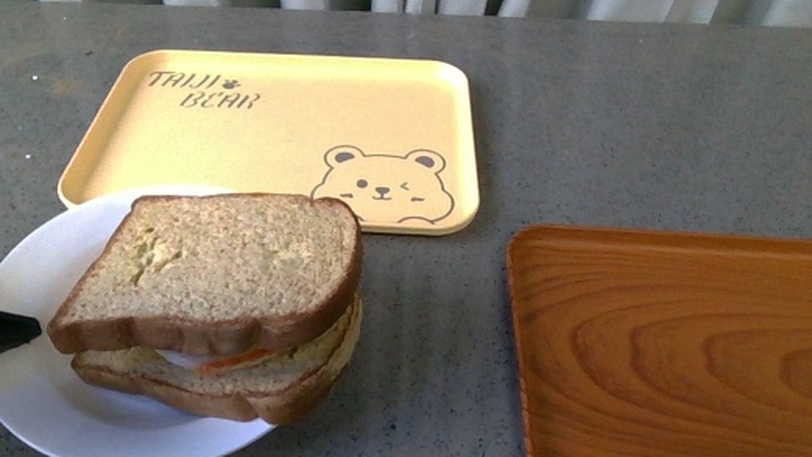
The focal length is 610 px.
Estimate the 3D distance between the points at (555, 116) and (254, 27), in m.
0.319
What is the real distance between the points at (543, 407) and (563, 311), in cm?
7.5
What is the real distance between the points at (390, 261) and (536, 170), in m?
0.158
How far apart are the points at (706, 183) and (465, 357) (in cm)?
27.4
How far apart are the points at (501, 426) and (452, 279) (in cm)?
11.0
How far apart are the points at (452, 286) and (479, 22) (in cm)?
38.0
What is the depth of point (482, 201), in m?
0.461
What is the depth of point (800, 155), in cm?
51.2
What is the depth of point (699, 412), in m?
0.354
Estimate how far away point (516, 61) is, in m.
0.611
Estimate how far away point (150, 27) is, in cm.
63.0
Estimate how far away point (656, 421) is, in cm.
34.8
